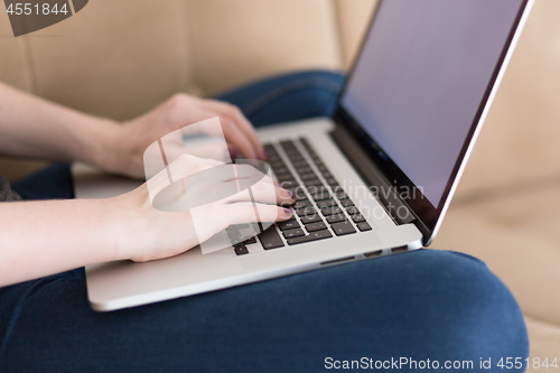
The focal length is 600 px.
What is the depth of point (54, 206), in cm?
38.6
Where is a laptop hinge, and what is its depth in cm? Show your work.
Location: (373, 177)
Opposite edges: (335, 129), (409, 222)
Apparent span = √((409 - 335)² + (222 - 129)²) = 119 px
True span ≈ 9.9 cm
Distance = focal length × true span / apparent span = 600 × 9.9 / 119 = 49.9 cm
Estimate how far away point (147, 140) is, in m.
0.537
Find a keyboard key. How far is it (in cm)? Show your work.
Location: (310, 238)
Opposite edges: (288, 242), (329, 233)
Apparent span = √((329 - 288)² + (242 - 233)²) = 42 px
True span ≈ 3.0 cm
Distance = focal length × true span / apparent span = 600 × 3.0 / 42 = 42.9 cm
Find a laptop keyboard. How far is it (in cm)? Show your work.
Location: (309, 203)
Opposite edges: (305, 139), (305, 242)
Apparent span = 242 - 139 = 103 px
True span ≈ 8.1 cm
Distance = focal length × true span / apparent span = 600 × 8.1 / 103 = 47.2 cm
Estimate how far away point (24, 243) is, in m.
0.365
